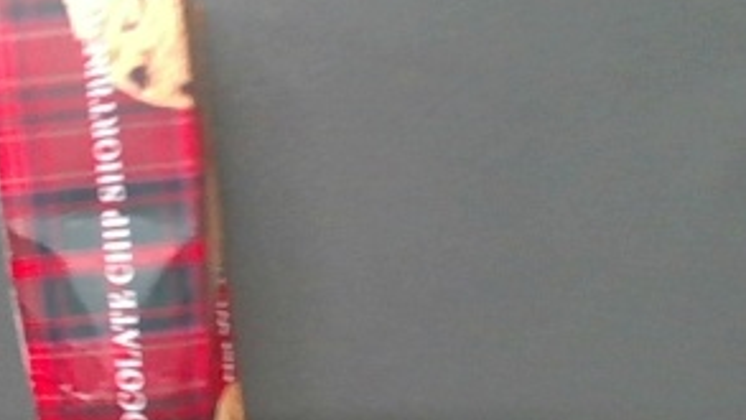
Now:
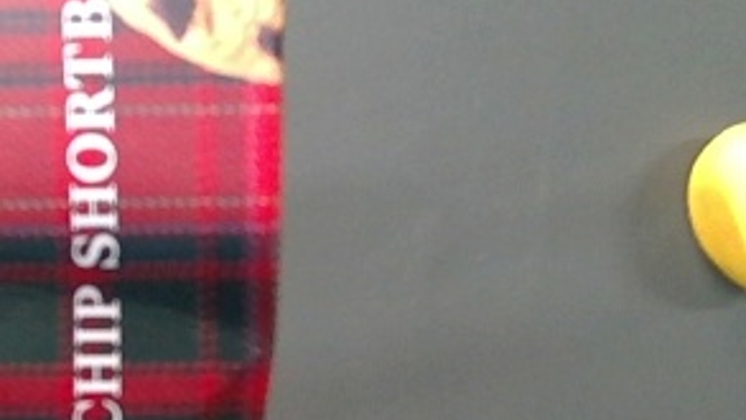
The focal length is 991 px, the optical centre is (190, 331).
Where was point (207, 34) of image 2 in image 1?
moved
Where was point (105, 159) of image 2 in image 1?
moved
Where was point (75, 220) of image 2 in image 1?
moved
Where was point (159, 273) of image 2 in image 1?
moved
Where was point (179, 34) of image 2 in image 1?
moved
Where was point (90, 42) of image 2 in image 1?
moved
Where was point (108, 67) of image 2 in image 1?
moved
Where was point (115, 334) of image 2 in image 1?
moved
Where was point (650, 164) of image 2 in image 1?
out of view
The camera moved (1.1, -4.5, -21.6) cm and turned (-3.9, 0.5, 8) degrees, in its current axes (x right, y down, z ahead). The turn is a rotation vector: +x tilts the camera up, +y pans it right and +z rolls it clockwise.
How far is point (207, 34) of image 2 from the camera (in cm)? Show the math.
In image 1: it moved, so can't triangulate
Depth by eye ≈ 7.1 cm
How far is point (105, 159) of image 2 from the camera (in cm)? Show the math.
In image 1: it moved, so can't triangulate
Depth by eye ≈ 7.2 cm
